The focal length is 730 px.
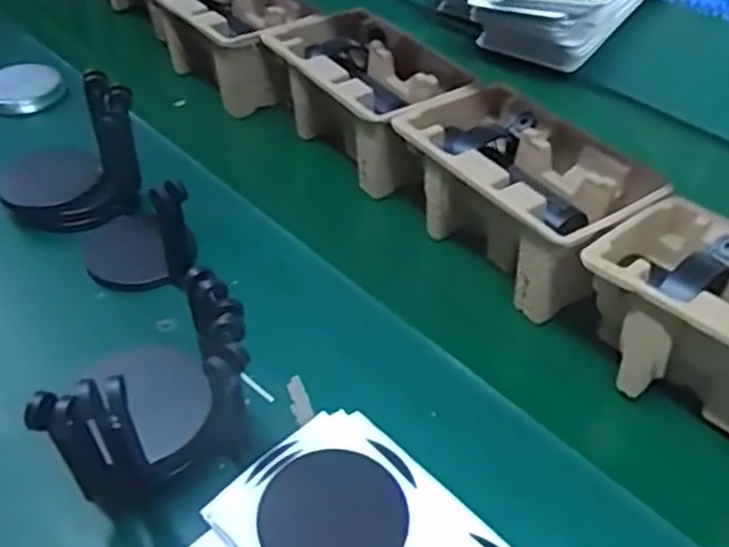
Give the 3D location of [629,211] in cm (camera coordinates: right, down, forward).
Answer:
(21.5, -5.0, 59.2)

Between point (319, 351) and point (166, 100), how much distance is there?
0.467 meters

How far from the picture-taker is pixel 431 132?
680mm

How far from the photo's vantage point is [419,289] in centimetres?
74.1

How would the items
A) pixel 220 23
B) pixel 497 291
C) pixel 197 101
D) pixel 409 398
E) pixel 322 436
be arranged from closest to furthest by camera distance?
pixel 322 436 < pixel 409 398 < pixel 497 291 < pixel 220 23 < pixel 197 101

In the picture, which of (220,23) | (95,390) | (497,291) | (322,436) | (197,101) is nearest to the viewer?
(95,390)

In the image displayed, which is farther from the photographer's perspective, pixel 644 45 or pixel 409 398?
pixel 644 45

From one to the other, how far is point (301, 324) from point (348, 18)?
39.2 cm

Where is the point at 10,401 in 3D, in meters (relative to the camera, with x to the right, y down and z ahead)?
(-0.282, 0.101, 0.583)

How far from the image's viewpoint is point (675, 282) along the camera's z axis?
54.4cm

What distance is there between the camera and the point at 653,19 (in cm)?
116.5

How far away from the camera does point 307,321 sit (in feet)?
2.171

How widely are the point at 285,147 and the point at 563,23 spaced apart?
40.7cm

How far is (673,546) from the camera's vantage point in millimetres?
488

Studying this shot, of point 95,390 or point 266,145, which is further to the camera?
point 266,145

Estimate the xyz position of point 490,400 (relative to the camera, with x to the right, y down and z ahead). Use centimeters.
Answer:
(9.8, 9.9, 56.8)

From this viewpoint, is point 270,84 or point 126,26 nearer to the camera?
point 270,84

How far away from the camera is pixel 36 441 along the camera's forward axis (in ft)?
1.823

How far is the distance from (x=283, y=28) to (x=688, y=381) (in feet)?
1.856

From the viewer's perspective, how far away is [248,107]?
0.960 m

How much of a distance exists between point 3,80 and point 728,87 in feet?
3.043

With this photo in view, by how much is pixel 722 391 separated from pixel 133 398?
0.447 meters

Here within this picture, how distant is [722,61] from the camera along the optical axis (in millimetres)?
1030
